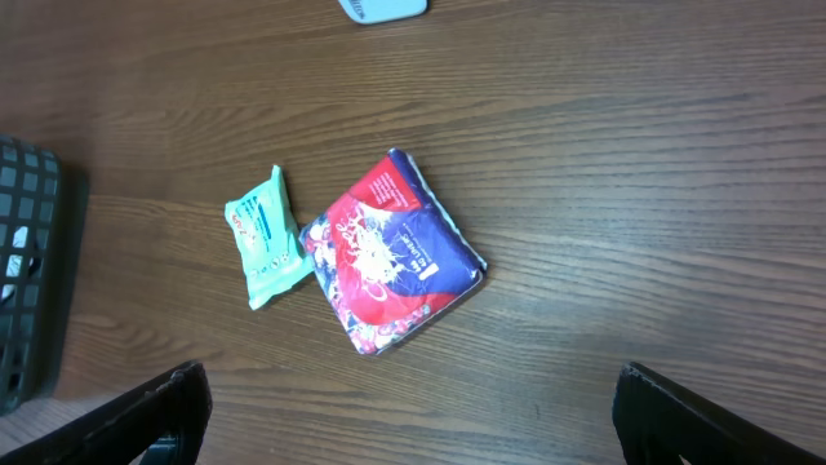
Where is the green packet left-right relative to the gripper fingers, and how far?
Left 13.5cm.
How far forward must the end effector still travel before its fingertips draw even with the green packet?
~29.6cm.
